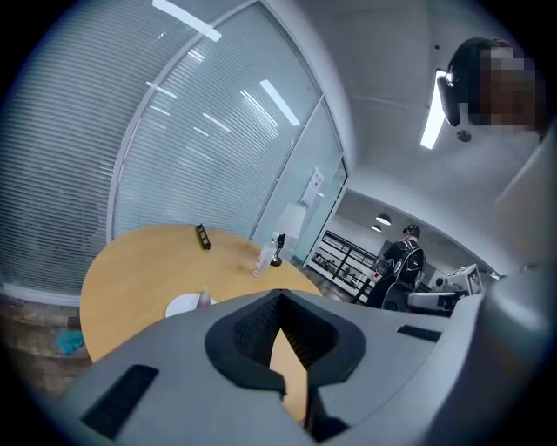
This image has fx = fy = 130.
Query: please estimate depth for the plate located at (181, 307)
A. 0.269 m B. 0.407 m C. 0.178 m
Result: A
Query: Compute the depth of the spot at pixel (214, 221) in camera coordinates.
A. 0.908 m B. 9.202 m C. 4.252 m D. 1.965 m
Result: A
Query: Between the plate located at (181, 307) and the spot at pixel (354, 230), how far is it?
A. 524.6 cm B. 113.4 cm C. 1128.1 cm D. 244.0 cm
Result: A
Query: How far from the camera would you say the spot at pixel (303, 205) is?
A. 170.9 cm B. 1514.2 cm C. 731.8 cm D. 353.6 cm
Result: A
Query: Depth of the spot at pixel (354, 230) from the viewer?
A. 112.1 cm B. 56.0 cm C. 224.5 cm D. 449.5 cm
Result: D
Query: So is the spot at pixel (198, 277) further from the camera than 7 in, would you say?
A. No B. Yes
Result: B
